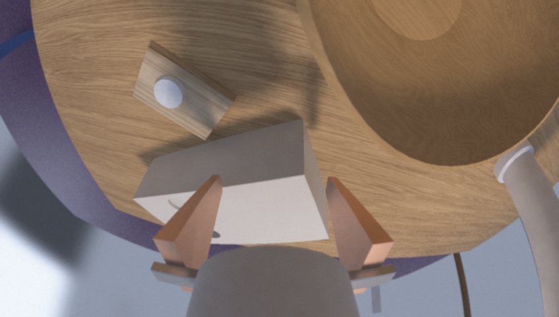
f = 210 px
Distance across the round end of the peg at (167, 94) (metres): 0.03 meters
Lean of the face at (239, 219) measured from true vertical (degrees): 90 deg
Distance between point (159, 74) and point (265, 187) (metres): 0.13 meters
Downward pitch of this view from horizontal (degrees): 43 deg
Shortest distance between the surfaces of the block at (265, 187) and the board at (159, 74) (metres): 0.01 meters
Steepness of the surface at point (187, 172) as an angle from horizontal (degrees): 90 deg
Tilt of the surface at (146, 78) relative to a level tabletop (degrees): 0 deg
